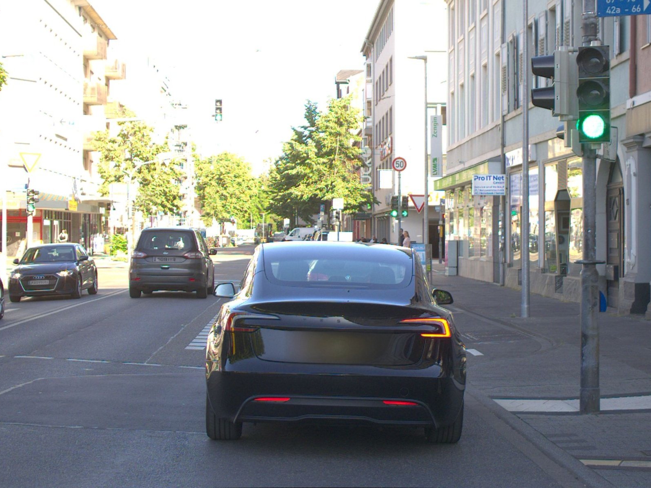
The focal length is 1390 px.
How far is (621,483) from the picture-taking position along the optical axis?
28.7ft

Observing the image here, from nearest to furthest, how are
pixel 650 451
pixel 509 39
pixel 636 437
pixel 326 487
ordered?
pixel 326 487 → pixel 650 451 → pixel 636 437 → pixel 509 39

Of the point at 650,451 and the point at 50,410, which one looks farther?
the point at 50,410

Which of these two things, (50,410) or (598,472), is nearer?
(598,472)

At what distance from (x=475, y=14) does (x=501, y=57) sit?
26.0ft

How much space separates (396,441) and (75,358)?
8920 mm

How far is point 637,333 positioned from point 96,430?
1211 centimetres

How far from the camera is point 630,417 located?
12.0 m

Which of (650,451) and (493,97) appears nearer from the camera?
(650,451)

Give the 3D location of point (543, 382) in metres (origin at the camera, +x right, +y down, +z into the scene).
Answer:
(2.32, 1.47, 14.90)

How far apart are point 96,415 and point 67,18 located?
7059 centimetres

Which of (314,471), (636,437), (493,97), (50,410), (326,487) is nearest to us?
(326,487)

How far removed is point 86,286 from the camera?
3441 centimetres

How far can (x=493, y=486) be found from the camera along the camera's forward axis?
8.67 m

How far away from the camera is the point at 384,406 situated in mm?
8860

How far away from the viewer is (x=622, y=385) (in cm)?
1445

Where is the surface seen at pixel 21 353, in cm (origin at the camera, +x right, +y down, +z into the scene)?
(-392, 140, 1795)

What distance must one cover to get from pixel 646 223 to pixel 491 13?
22350 mm

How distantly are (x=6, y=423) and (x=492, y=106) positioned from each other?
3667 centimetres

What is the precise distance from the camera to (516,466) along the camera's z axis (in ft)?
31.2

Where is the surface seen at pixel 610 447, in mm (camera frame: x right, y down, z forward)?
(2078, 1470, 10160)

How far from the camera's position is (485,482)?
8781 millimetres

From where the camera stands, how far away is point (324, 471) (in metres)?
9.10
